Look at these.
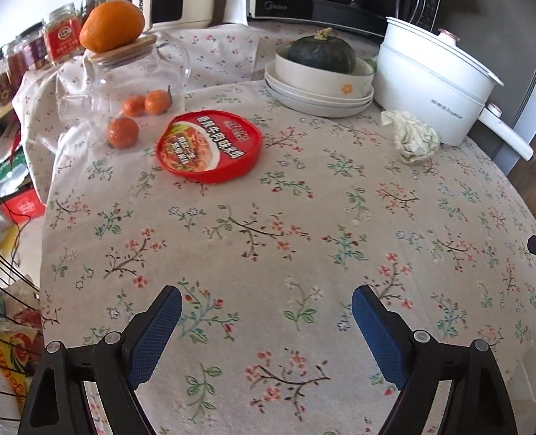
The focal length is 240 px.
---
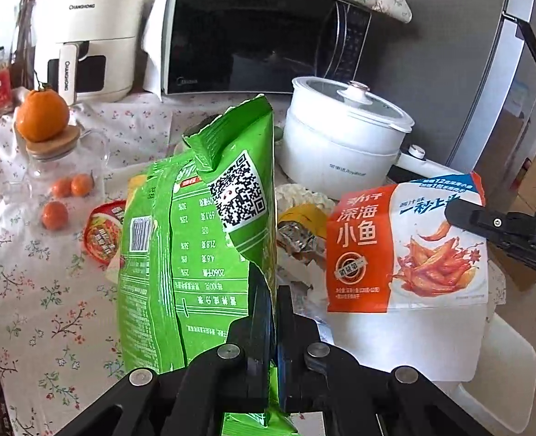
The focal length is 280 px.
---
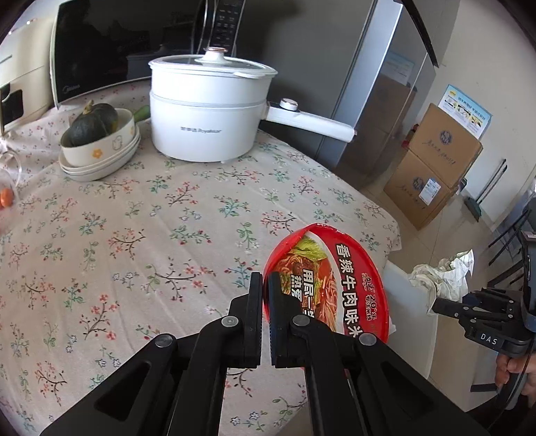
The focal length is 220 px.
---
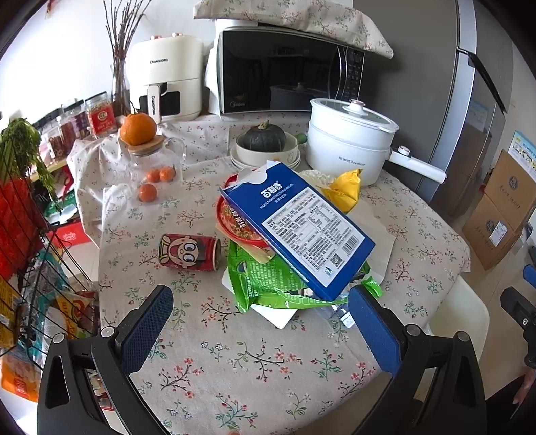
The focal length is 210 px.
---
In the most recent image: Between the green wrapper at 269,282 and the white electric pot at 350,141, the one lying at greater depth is the white electric pot.
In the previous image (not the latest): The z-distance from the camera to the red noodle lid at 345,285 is thirteen centimetres.
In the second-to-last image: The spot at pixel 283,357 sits six centimetres from the camera.
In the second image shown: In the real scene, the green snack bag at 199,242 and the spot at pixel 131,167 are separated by forty-two centimetres, point to point.
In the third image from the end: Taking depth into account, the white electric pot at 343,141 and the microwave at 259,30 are twenty-eight centimetres apart.
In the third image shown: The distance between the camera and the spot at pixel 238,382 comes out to sixteen centimetres.
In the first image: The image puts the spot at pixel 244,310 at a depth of fifteen centimetres.
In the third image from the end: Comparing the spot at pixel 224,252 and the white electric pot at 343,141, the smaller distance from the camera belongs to the spot at pixel 224,252.
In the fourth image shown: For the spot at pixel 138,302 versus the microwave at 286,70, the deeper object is the microwave at 286,70.
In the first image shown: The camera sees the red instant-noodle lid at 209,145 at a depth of twenty-four centimetres.
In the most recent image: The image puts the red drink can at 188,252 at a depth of twenty-six centimetres.
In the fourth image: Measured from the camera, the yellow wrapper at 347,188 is thirty centimetres away.
